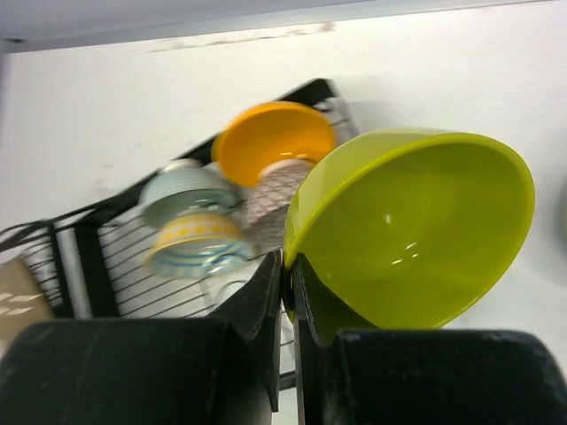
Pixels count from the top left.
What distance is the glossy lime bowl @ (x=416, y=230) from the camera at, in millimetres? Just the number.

192

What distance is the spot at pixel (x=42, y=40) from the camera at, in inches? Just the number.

25.0

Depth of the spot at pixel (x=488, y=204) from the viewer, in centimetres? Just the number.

16.3

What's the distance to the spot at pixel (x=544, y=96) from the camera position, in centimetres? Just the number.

33.6

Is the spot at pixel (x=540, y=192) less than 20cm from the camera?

No.

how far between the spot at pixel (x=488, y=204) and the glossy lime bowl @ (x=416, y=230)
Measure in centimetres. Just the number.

4.0

